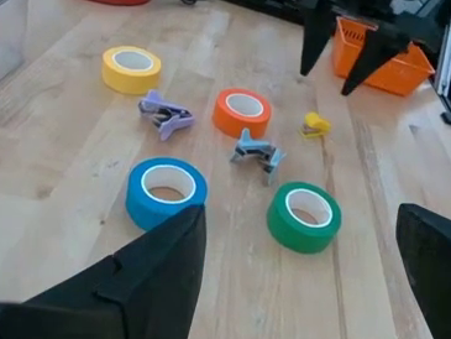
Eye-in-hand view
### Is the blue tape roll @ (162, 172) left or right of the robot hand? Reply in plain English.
Left, no doubt.

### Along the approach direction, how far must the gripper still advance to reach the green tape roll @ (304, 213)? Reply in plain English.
Looks like 8.4 inches.

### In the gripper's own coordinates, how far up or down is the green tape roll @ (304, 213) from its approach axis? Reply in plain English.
Move the gripper 4.7 inches down.

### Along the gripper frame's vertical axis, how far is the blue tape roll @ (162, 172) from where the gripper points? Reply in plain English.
It's 3.0 inches down in the gripper's frame.

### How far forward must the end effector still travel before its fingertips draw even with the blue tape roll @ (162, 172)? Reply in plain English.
Estimated 8.1 inches.

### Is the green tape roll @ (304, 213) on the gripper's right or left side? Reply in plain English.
Right!

